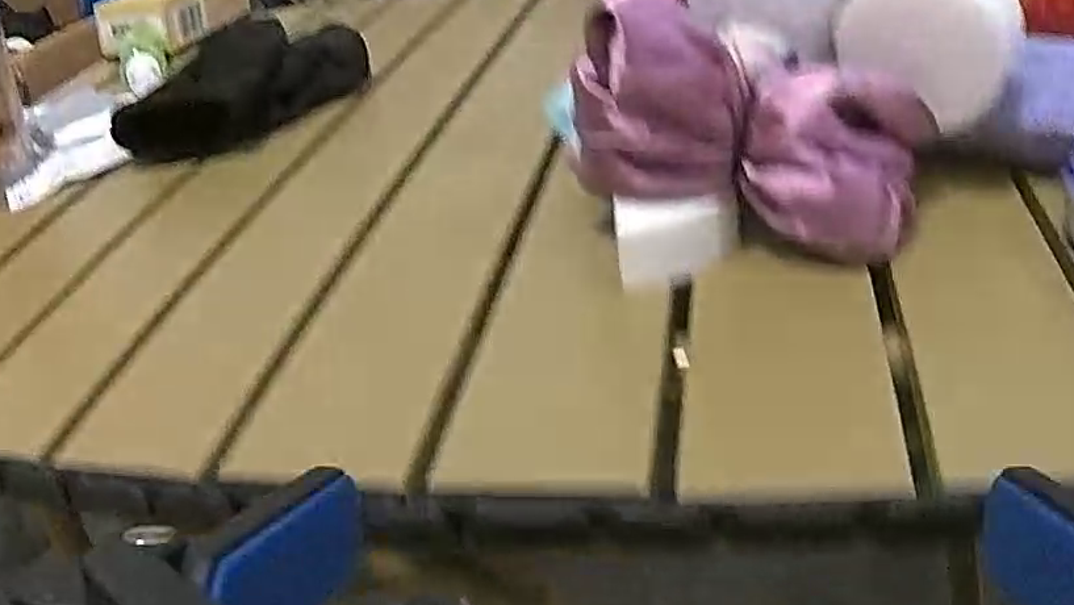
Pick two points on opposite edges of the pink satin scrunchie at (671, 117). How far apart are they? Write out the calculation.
Actual size: about 11.0 cm
Edges: (572, 70), (911, 184)
Size in pixels = sqrt((911 - 572)^2 + (184 - 70)^2) = 358 px
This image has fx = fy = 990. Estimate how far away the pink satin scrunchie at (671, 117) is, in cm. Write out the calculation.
Distance from the camera = focal length * actual size / size in pixels = 990 * 11.0 / 358 = 30.4 cm
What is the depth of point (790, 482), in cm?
21.8
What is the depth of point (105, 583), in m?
0.08
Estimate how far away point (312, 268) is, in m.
0.33
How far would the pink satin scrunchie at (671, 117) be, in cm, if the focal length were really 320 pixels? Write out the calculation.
Distance from the camera = focal length * actual size / size in pixels = 320 * 11.0 / 358 = 9.8 cm
